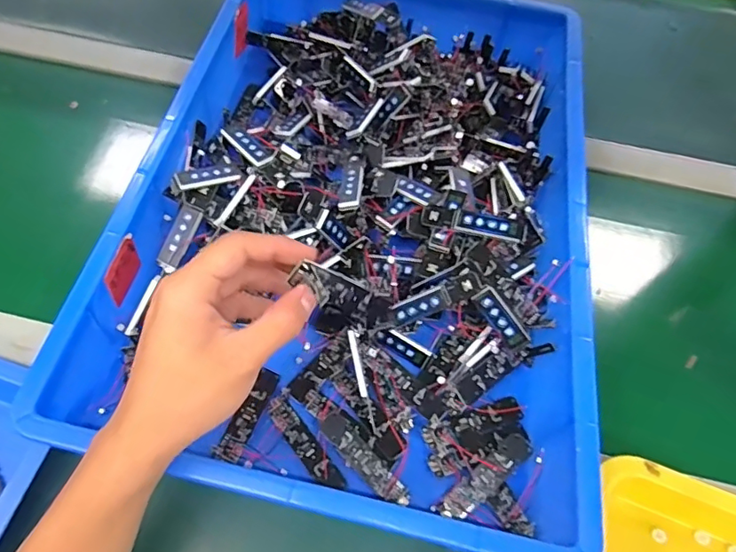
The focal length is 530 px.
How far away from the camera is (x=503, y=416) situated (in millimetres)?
414

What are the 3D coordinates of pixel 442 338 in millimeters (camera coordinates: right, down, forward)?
(60, 52, 446)

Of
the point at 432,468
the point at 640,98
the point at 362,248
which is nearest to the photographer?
the point at 432,468

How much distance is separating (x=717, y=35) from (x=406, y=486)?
27.14 inches

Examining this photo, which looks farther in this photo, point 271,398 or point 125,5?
point 125,5

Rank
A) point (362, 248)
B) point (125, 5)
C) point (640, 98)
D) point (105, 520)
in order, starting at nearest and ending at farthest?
point (105, 520) < point (362, 248) < point (125, 5) < point (640, 98)

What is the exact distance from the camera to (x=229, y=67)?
555 mm

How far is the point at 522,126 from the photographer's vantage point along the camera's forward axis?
22.40 inches

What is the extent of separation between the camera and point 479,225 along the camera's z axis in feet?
1.412

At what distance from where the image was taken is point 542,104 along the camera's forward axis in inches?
22.65

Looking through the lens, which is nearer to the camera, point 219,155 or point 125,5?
point 219,155

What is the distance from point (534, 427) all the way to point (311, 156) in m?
0.308

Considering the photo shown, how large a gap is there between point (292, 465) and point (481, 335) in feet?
0.587

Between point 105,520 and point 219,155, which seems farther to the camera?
point 219,155

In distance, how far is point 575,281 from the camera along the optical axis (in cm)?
41.5

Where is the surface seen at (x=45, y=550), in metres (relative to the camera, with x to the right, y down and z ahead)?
(-0.157, 0.134, 0.241)

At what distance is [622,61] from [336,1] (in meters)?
0.425

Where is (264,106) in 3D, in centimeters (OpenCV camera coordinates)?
(-11.1, -17.9, 55.7)

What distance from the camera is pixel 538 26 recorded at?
1.954 feet

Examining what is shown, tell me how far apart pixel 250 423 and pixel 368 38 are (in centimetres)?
42.8

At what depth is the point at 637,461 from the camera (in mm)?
390

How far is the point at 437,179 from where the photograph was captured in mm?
497
